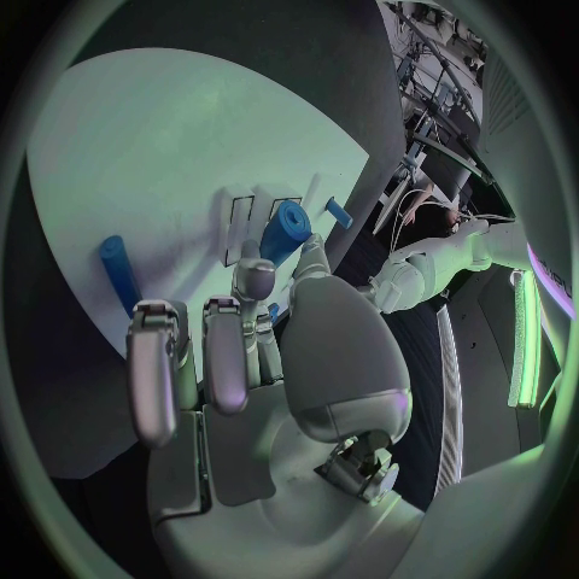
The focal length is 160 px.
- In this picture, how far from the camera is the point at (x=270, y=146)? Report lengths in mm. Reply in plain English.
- Measured from the camera, the point at (x=270, y=146) is 105 mm away.
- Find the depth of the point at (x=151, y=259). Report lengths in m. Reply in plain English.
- The estimated depth of the point at (x=151, y=259) from the camera is 0.086 m.
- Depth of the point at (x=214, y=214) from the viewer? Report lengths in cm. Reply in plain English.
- The camera sees the point at (x=214, y=214) at a depth of 10.8 cm.
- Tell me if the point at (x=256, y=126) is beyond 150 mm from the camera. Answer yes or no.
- No
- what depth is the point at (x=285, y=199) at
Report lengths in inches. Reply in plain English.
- The range from the camera to the point at (x=285, y=199) is 5.0 in.
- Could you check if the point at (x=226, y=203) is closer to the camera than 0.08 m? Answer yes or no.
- No
